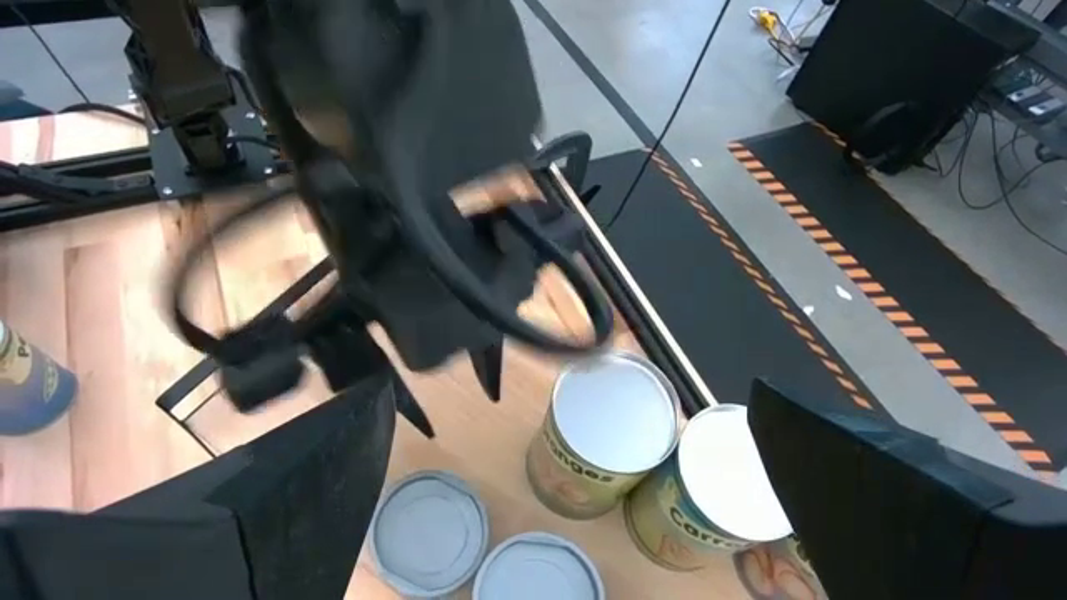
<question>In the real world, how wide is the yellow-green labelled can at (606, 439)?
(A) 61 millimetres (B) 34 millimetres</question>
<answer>(A) 61 millimetres</answer>
